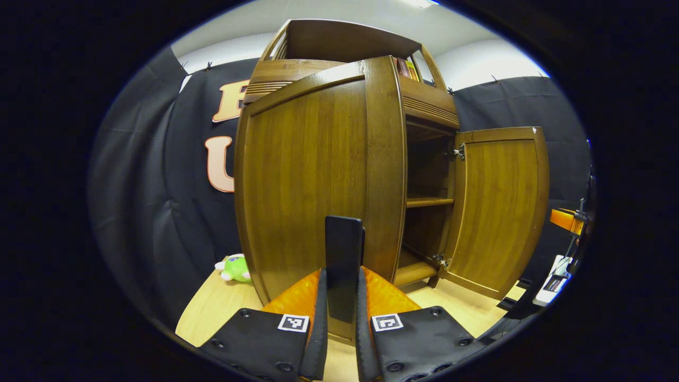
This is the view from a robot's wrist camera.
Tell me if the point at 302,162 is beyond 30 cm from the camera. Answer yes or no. no
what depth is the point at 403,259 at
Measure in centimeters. 58 cm
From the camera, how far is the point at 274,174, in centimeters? 22 cm
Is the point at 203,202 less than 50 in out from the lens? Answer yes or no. yes
